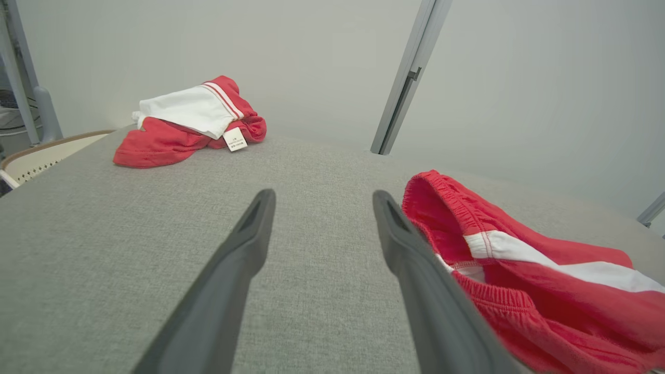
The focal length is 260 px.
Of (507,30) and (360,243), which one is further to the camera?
(507,30)

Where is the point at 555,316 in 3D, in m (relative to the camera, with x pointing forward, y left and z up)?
(0.206, -0.189, -0.117)

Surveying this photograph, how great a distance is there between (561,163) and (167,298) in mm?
1069

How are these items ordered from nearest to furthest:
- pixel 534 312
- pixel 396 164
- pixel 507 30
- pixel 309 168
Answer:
pixel 534 312 < pixel 309 168 < pixel 396 164 < pixel 507 30

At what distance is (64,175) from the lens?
26.9 cm

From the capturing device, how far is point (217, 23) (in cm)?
60.9

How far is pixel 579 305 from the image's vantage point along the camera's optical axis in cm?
19.5

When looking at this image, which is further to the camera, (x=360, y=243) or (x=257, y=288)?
(x=360, y=243)

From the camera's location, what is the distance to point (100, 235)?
0.688ft

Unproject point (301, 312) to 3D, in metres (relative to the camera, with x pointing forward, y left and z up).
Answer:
(0.190, 0.024, -0.101)

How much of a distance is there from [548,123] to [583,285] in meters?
0.732

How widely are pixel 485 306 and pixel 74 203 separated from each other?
1.243 feet

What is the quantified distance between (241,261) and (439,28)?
2.403 feet

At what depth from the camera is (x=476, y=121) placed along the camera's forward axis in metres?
0.737

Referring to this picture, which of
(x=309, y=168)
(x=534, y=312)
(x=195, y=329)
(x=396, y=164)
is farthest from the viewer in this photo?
(x=396, y=164)

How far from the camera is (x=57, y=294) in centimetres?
16.6

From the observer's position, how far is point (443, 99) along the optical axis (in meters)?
0.706

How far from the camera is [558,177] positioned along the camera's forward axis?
824mm

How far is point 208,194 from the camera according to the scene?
27.6cm

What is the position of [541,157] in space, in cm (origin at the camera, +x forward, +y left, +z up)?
(78.9, -66.2, 6.8)

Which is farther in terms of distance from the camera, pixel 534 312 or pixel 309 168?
pixel 309 168

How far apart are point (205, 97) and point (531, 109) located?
83.2 cm

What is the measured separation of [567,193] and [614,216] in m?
0.427
